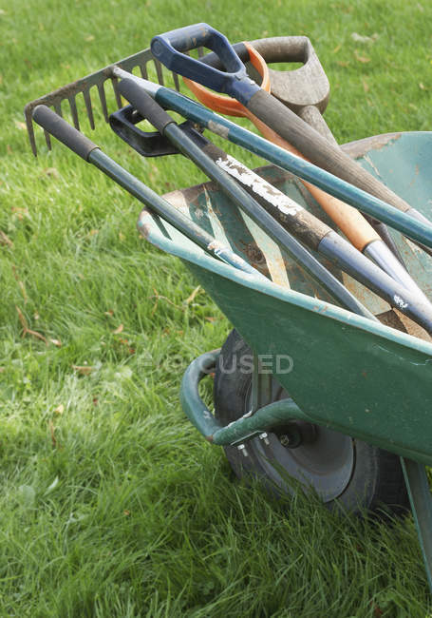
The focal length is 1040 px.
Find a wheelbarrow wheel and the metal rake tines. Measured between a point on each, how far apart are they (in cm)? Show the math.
Wheelbarrow wheel: pixel (309, 457), depth ≈ 176.0 cm
Metal rake tines: pixel (84, 90), depth ≈ 170.9 cm
Gap in the image plane ≈ 71.5 cm
Depth gap = 176.0 - 170.9 = 5.1 cm
Total distance = √(gap in the image plane² + depth gap²) = √(71.5² + 5.1²) = 71.7 cm
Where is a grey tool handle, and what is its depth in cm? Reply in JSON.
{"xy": [64, 131], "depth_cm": 158.3}
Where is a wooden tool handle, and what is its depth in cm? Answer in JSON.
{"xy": [328, 201], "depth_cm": 160.2}
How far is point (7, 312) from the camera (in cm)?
227.6
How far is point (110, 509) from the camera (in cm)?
178.1
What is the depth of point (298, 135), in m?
1.54
